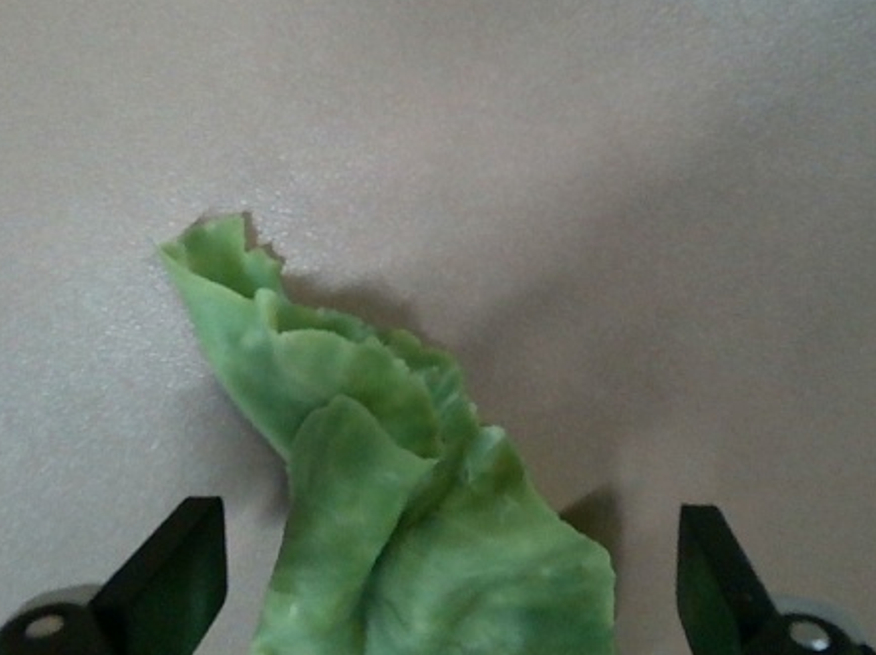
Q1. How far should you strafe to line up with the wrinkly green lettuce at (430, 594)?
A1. 0.004 metres to the left

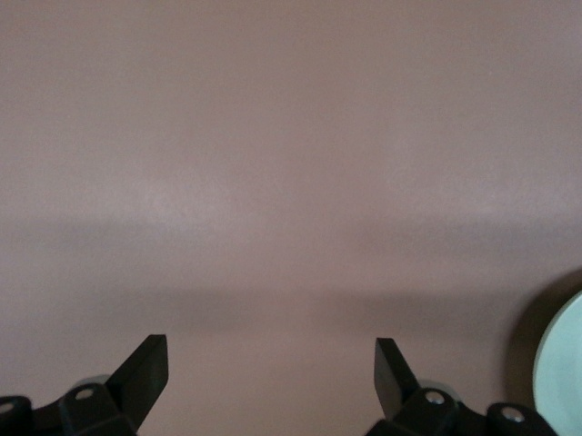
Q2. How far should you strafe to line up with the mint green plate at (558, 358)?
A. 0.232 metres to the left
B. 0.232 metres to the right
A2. B. 0.232 metres to the right

